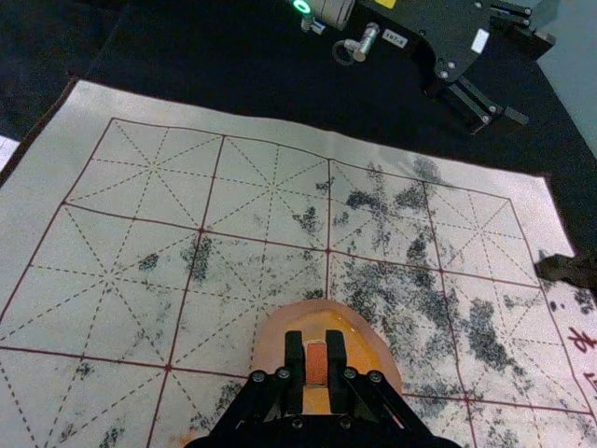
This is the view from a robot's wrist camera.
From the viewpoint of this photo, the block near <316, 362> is 15cm away.
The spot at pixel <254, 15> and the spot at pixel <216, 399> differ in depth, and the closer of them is the spot at pixel <216, 399>.
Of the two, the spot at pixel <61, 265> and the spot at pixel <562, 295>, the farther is the spot at pixel <562, 295>.
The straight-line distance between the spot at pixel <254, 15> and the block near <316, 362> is 46cm.
